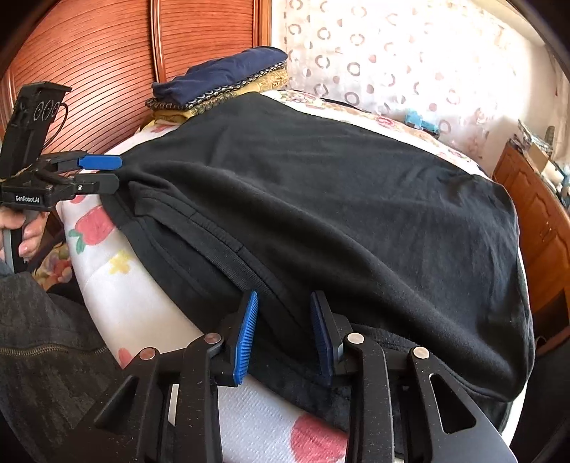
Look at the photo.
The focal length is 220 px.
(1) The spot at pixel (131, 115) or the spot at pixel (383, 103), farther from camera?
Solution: spot at pixel (383, 103)
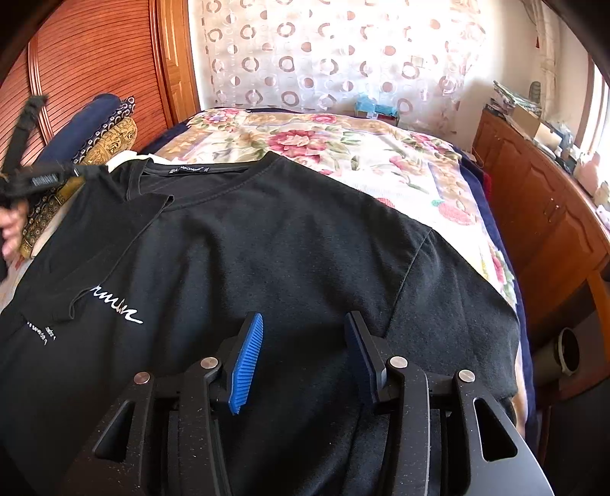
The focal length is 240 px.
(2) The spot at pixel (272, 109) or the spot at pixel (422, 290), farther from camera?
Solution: spot at pixel (272, 109)
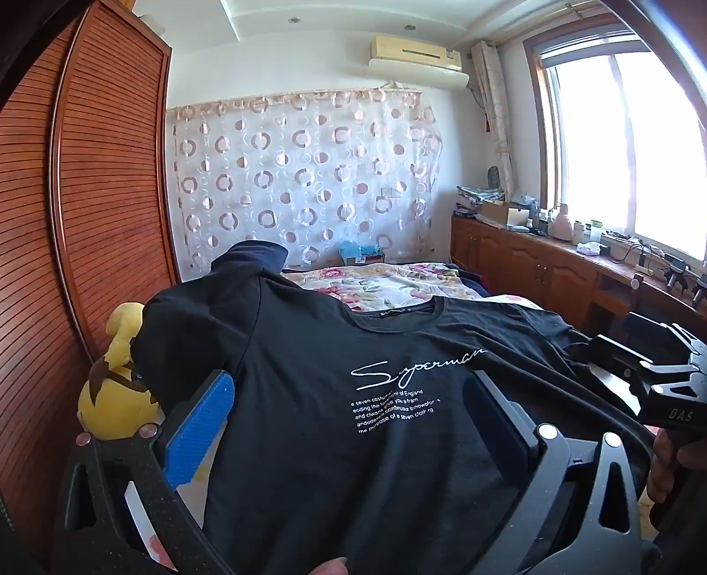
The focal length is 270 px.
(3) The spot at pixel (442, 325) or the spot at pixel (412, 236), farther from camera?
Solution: spot at pixel (412, 236)
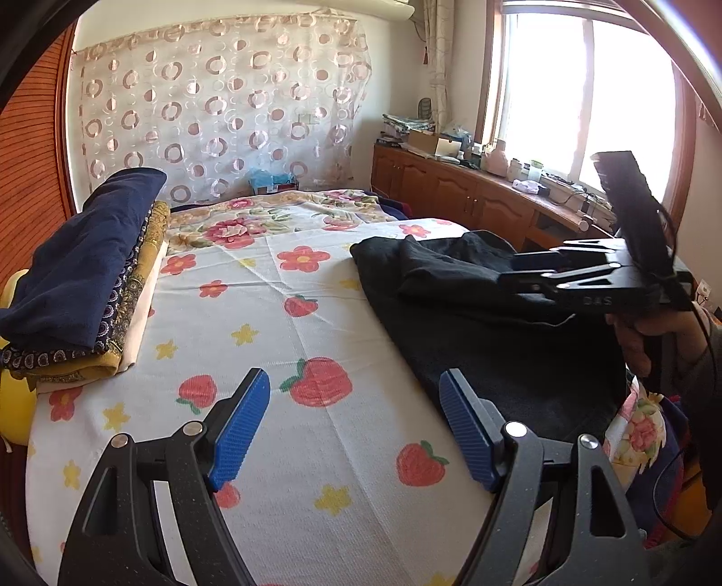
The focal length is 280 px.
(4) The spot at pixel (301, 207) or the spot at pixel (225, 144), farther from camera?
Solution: spot at pixel (225, 144)
